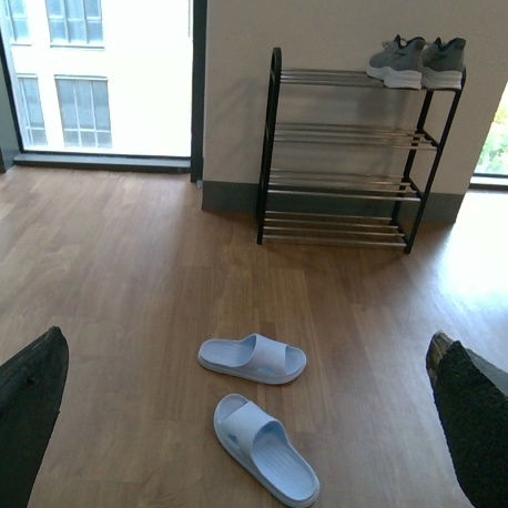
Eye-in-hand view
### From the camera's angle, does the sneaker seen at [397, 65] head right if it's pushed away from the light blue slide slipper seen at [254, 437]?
yes

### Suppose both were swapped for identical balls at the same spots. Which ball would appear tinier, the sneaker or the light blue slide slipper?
the sneaker

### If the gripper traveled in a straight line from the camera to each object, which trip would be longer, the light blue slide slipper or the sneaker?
the sneaker

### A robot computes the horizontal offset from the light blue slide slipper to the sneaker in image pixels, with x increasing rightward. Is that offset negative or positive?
positive

